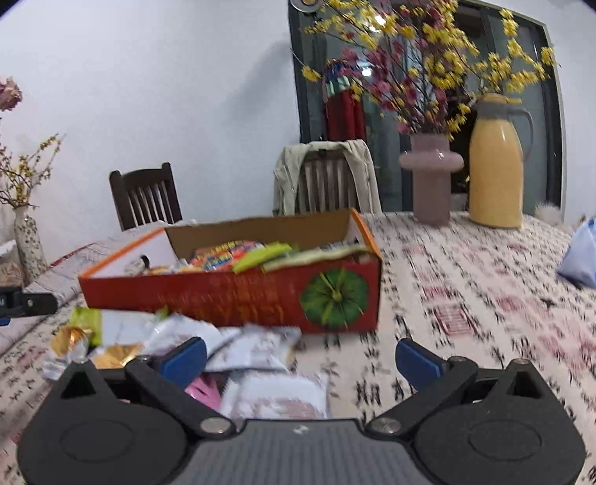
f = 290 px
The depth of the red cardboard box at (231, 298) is 25 cm.
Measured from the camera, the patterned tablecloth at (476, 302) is 28 cm away.
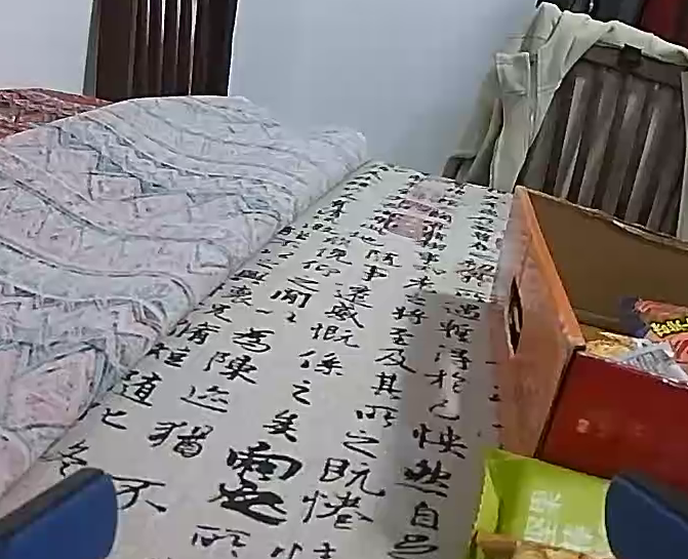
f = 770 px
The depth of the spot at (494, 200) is 71 cm.
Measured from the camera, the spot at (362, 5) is 187 cm away.
